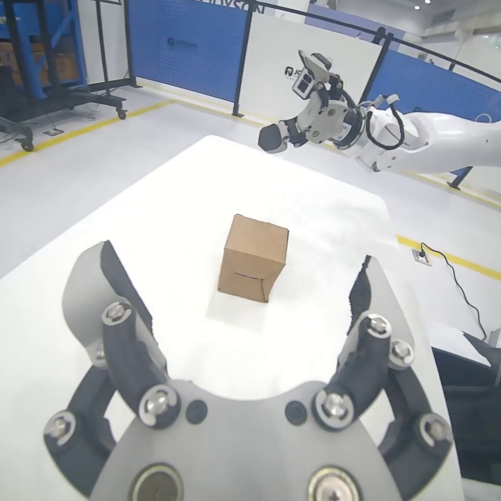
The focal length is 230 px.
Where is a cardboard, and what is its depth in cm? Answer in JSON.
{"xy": [254, 251], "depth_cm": 28.6}
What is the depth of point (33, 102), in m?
1.734
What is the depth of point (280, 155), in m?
2.394
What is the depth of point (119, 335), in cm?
7.4
